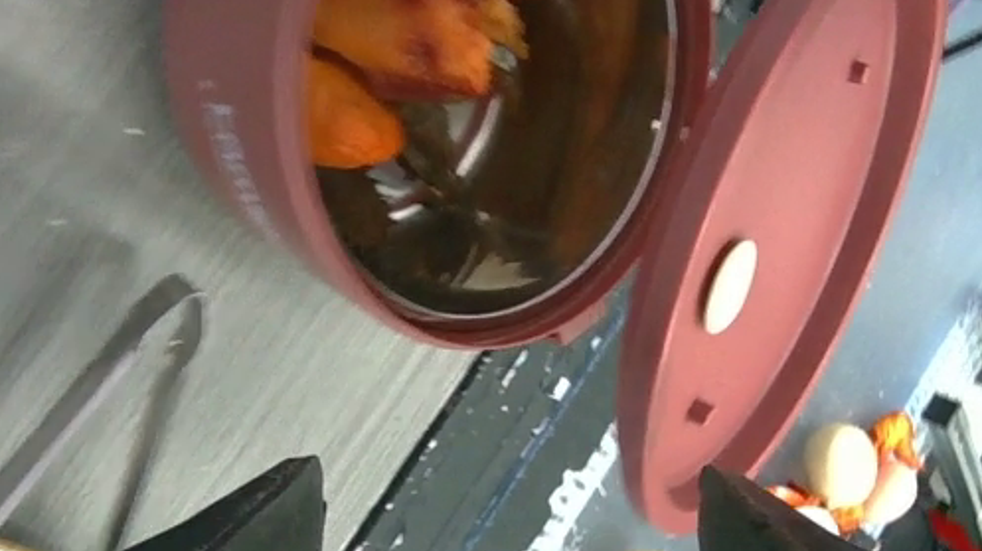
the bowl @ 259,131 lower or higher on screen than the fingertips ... Higher.
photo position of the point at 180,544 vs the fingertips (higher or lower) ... Lower.
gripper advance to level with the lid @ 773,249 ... 6.6 centimeters.
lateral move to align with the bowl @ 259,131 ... Left 5.7 centimeters.
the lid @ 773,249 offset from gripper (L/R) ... Right 6.1 centimeters.
